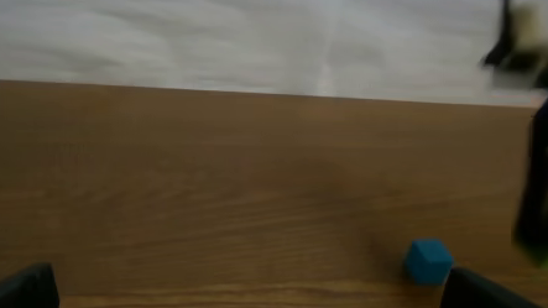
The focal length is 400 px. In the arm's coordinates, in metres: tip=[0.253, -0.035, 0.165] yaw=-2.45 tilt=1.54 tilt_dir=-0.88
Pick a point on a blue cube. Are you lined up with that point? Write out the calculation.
Blue cube: at (428, 261)
Where the gripper would land if it went straight down: below the image
Gap right in the image ≈ 0.161 m
Gap up in the image ≈ 0.188 m
Image right, in the arm's axes = (cos(yaw), sin(yaw)) = (cos(-2.45), sin(-2.45)) = (-0.770, -0.638)
Image up, in the arm's axes = (-sin(yaw), cos(yaw)) = (0.638, -0.770)
Move = gap right × image right + gap up × image up = 0.161 × (-0.770, -0.638) + 0.188 × (0.638, -0.770) = (-0.004, -0.247) m
Target = tip + move = (0.253, -0.035) + (-0.004, -0.247) = (0.249, -0.282) m
Distance to move = √((-0.004)² + (-0.247)²) = 0.247 m
Lined up (within 0.02 m)? 0.247 ≥ 0.02, so no
